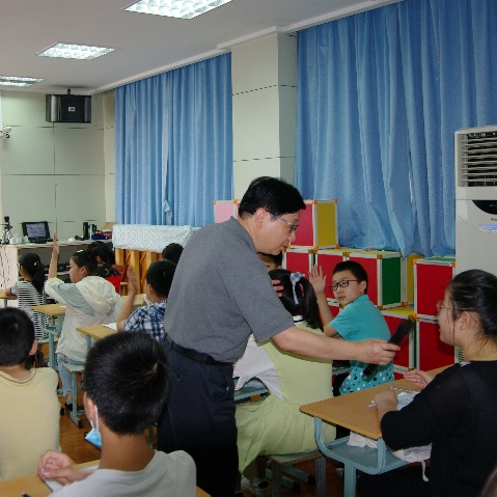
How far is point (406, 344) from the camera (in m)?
2.100
